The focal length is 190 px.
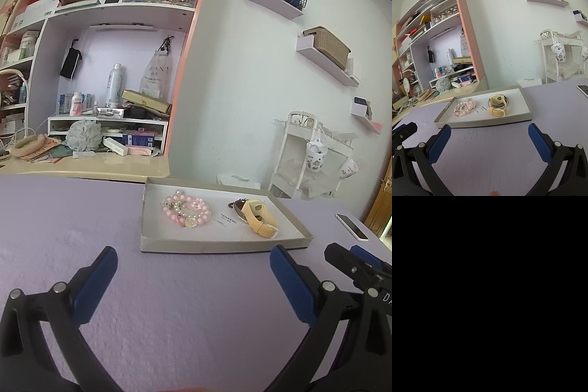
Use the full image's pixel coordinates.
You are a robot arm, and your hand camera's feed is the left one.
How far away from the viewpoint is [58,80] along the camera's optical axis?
57.3 cm

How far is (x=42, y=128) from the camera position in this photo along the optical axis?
53.6cm

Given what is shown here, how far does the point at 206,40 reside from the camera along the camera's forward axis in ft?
2.10

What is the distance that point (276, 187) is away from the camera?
92.7 cm

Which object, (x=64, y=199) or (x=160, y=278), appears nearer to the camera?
(x=160, y=278)

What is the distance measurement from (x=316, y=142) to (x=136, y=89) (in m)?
0.82

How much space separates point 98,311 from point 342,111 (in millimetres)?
1509

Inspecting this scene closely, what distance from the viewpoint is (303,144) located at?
79.5 centimetres

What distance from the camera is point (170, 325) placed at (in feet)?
0.47

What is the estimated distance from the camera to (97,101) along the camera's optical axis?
67.6 cm

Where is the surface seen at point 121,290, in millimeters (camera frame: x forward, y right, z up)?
(165, -79, -100)

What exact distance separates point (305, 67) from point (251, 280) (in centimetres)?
114.6

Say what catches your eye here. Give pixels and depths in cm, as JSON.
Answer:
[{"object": "purple cloth", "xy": [60, 229], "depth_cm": 21.3}]

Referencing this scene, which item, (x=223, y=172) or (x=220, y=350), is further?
(x=223, y=172)

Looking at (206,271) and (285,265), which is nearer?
(285,265)

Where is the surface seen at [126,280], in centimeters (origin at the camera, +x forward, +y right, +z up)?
(18.0, -7.7, -9.3)

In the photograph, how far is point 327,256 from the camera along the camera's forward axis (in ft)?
0.43

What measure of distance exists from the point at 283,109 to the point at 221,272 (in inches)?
37.69
